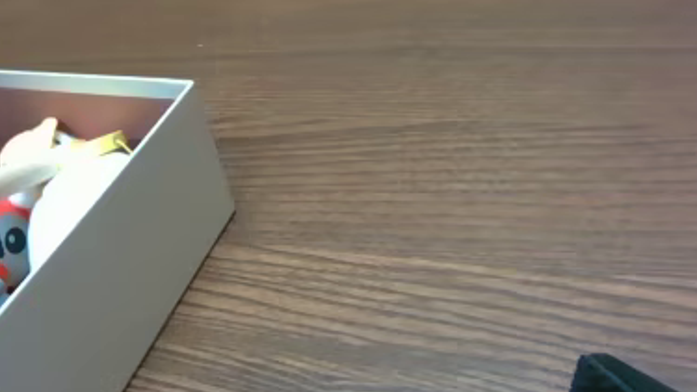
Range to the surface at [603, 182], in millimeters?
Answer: 347mm
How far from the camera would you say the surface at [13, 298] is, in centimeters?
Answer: 20.1cm
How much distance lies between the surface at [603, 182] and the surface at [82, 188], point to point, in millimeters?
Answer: 274mm
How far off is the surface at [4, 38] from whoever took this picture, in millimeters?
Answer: 606mm
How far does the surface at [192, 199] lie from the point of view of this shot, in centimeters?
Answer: 31.0cm
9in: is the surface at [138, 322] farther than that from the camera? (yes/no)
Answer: yes
